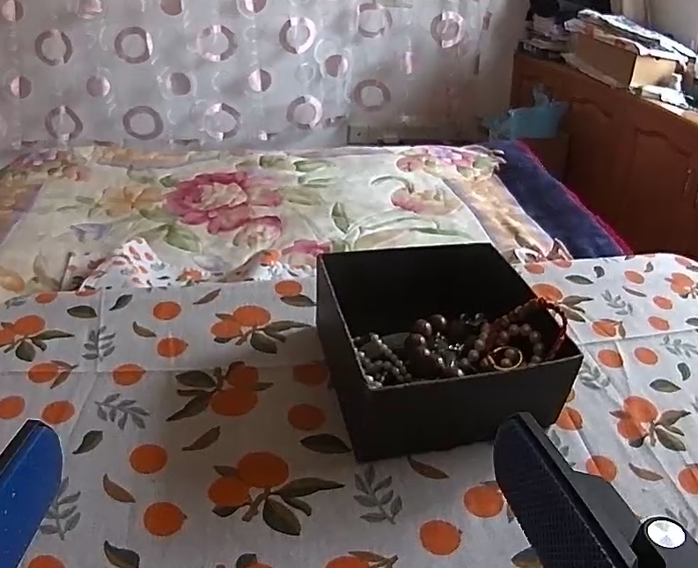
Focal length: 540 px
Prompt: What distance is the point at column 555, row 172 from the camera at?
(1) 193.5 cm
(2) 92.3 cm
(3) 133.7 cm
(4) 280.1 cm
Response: 1

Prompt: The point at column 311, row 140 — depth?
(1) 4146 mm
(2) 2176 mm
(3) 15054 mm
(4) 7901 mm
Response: 2

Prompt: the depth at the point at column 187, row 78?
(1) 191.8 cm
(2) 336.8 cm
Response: 1

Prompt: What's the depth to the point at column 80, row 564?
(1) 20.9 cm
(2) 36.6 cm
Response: 1

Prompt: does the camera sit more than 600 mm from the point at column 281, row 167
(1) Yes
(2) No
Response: 1

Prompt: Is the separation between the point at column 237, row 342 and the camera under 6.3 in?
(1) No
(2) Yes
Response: 1

